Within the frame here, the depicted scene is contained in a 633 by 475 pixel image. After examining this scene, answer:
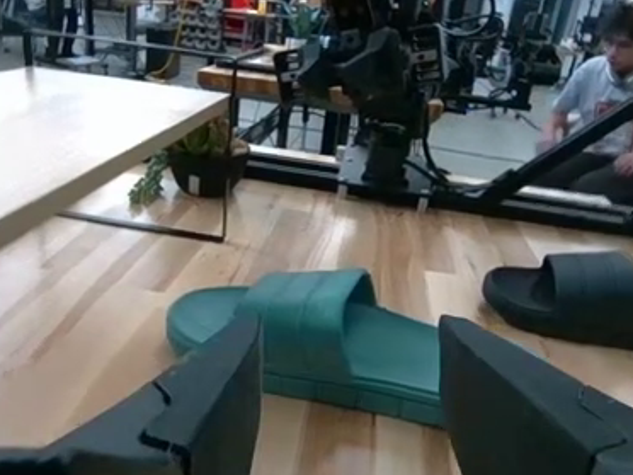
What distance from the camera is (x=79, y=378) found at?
351 mm

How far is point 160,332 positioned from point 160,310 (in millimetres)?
31

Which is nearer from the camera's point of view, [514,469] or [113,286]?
[514,469]

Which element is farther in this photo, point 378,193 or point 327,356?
point 378,193

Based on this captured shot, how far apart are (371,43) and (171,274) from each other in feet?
1.025

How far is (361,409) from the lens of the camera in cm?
35.9

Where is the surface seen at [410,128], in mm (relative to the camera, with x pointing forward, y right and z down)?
(729, 123, -143)

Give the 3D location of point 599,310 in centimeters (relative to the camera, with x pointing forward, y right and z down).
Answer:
(46.0, 23.6, 6.1)

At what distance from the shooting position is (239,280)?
50.2 cm

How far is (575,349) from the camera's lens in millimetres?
462

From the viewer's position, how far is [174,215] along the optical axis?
24.28 inches

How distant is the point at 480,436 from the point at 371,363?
28.5 centimetres

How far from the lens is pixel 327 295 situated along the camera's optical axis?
0.372 metres

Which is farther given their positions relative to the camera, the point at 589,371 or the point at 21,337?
the point at 589,371

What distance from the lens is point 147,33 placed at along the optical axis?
194.92 inches

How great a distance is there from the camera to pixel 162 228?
22.49 inches

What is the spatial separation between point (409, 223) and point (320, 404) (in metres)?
0.370
